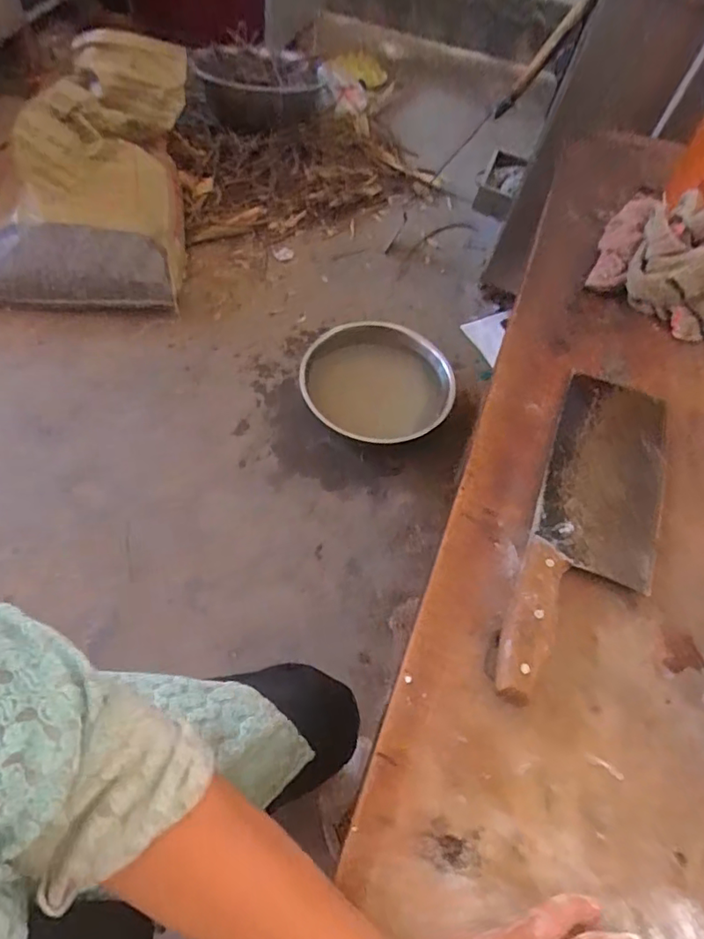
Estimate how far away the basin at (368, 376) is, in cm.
120.4
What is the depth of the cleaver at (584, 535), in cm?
44.7
